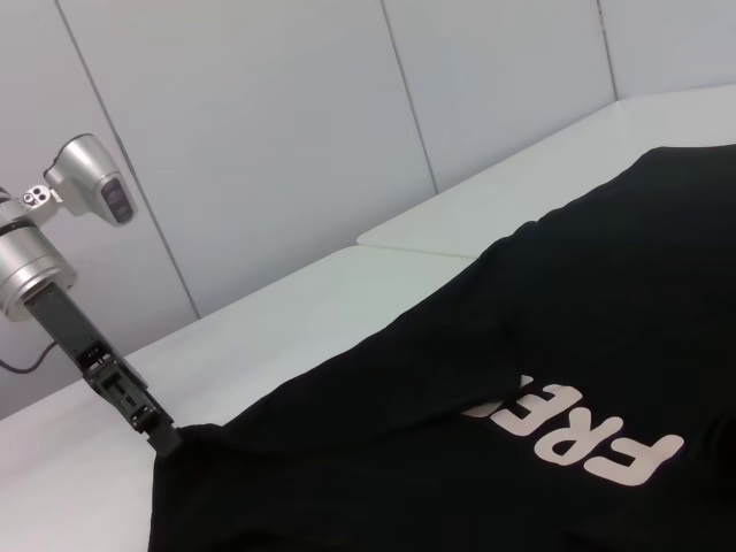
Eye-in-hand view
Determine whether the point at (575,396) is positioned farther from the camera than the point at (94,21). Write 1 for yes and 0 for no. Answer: 0
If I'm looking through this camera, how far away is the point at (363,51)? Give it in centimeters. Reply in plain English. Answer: The depth is 97.7 centimetres.
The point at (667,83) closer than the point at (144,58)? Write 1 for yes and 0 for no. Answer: 0
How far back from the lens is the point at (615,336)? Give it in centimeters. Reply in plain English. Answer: About 49.1 centimetres.
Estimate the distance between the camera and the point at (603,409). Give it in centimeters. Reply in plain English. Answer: 41.6 centimetres or so.
